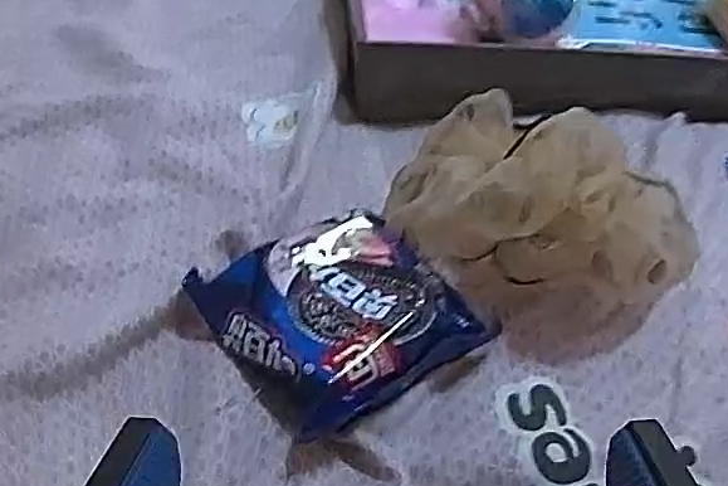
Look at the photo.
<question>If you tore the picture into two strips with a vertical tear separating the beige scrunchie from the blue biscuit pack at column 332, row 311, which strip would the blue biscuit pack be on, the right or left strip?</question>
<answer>Left.</answer>
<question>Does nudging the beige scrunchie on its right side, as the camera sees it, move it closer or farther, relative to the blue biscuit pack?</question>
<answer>Closer.</answer>
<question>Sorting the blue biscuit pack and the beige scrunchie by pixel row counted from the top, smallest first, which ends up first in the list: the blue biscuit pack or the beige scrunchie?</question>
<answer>The beige scrunchie.</answer>
